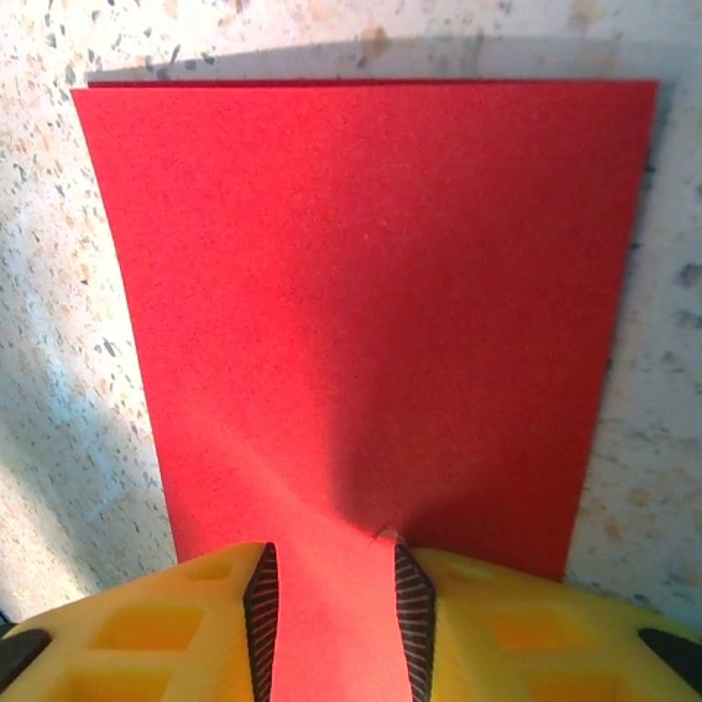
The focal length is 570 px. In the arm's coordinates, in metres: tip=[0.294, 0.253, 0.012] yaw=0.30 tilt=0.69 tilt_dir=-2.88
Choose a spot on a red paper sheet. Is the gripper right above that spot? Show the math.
Red paper sheet: at (375, 271)
Going straight down, the gripper lands at: (365, 546)
Gap right in the image: about 0.001 m
Gap up in the image: about 0.049 m
Image right, in the arm's axes = (cos(yaw), sin(yaw)) = (cos(0.30), sin(0.30)) = (0.955, 0.296)
Image up, in the arm's axes = (-sin(yaw), cos(yaw)) = (-0.296, 0.955)
Move = gap right * image right + gap up * image up = 0.001 * (0.955, 0.296) + 0.049 * (-0.296, 0.955) = (-0.014, 0.047) m
Goal = tip + move = (0.294, 0.253) + (-0.014, 0.047) = (0.280, 0.300) m
Distance to move = sqrt((-0.014)^2 + 0.047^2) = 0.049 m
Lined up (within 0.02 m)? 0.049 >= 0.02, so no
